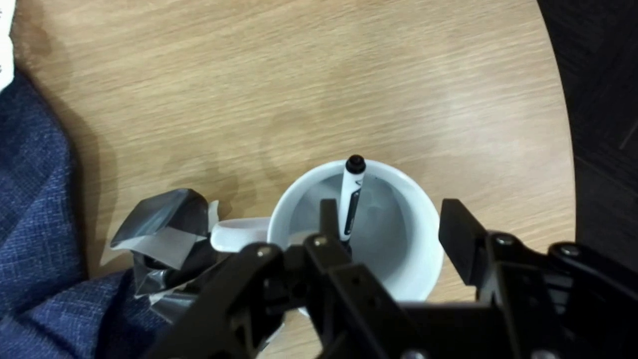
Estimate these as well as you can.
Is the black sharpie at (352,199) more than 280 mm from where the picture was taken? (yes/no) No
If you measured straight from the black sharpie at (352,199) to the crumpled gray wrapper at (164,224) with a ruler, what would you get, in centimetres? Looks like 11.5 cm.
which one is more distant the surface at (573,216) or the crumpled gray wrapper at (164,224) The surface at (573,216) is further away.
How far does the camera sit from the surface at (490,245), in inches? I'd estimate 4.8 in.
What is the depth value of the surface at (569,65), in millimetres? Estimated at 979 mm.
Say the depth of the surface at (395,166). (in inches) Estimated at 10.8 in.
